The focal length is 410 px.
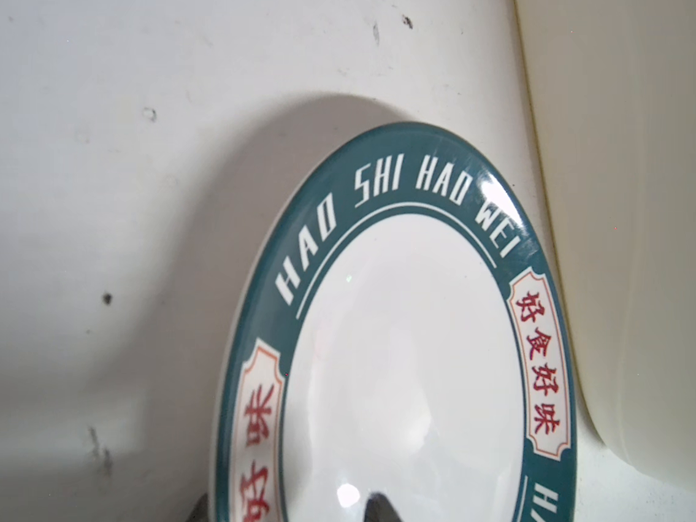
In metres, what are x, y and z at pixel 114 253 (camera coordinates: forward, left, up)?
(0.082, 0.050, 0.001)

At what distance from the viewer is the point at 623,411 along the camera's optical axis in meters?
0.230

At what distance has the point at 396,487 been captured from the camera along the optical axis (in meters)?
0.128

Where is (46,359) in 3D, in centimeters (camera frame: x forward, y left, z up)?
(7.1, 5.8, -1.8)

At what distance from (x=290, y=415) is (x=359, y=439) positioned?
1.08 inches

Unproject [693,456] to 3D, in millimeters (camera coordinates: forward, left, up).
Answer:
(212, -155, -85)

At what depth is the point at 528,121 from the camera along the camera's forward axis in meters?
0.243

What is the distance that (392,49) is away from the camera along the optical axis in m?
0.164

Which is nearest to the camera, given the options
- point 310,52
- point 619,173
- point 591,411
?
point 310,52

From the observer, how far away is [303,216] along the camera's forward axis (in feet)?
0.295

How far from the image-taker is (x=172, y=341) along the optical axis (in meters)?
0.090

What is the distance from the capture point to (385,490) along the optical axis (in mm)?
124

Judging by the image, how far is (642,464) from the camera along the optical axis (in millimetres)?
237

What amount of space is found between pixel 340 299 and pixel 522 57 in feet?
0.643

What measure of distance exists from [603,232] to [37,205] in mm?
235

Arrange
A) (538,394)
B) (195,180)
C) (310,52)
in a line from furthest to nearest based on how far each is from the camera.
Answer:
(538,394) > (310,52) > (195,180)

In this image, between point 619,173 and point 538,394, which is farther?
point 619,173

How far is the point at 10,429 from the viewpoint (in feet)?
0.218

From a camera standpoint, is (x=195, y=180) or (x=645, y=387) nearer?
(x=195, y=180)

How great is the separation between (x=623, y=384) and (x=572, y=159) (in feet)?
0.356

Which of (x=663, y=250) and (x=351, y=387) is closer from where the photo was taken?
(x=351, y=387)

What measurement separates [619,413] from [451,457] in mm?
129

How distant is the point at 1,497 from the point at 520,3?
11.07 inches
